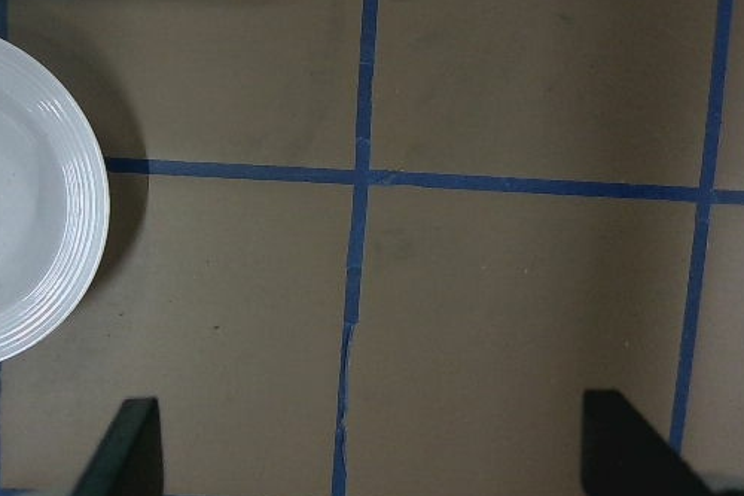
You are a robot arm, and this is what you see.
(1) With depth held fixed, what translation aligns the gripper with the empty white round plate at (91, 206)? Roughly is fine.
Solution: Left 16 cm, up 0 cm.
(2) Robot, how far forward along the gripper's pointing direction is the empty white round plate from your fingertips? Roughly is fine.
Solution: 29 cm.
